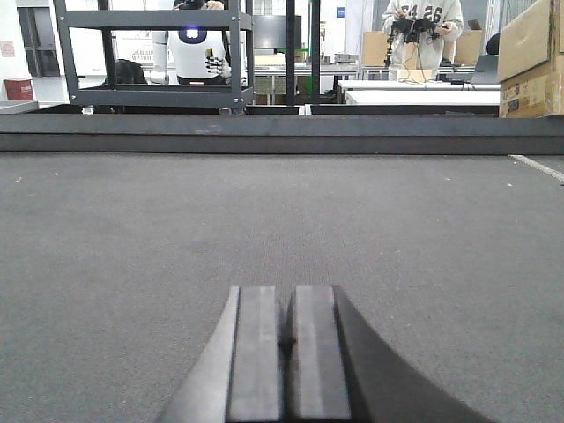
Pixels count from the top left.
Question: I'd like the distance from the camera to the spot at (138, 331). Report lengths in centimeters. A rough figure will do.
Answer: 38 cm

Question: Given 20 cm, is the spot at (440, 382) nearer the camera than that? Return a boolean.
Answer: false

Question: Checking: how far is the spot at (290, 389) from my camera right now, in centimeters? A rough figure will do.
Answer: 8 cm

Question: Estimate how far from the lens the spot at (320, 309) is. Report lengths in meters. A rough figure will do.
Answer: 0.10 m

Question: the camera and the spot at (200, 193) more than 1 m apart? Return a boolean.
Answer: false

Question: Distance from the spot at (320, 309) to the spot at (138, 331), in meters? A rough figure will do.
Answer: 0.32 m

